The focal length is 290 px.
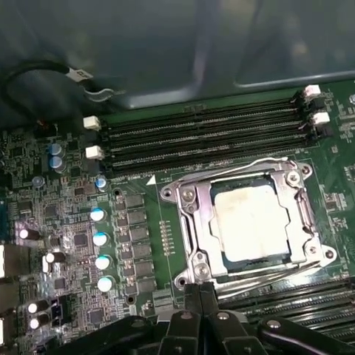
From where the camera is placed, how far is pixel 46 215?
0.616 feet

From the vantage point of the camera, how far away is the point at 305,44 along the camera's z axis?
175mm

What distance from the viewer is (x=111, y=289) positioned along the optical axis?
17.8 cm

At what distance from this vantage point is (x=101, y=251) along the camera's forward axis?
0.183 m

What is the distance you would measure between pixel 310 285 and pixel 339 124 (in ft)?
0.378

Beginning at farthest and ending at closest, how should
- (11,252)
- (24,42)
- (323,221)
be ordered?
(323,221), (11,252), (24,42)

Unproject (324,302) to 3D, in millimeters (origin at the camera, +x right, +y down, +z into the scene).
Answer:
(90, 76, 174)

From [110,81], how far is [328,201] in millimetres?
162

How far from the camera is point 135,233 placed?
0.180 m

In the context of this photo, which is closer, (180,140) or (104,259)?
(104,259)

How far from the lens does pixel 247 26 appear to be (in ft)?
0.499

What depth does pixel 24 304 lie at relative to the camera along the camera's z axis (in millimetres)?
174

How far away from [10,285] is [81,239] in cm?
4.6

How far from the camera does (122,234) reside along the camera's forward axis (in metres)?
0.186

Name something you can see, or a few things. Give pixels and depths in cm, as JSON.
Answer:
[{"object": "small flat square cpu", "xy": [250, 224], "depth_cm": 18.2}]

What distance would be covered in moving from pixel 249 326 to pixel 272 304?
7.6cm

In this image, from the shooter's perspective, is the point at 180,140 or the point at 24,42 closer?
the point at 24,42

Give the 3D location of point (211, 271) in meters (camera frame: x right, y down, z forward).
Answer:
(0.020, 0.057, 0.176)
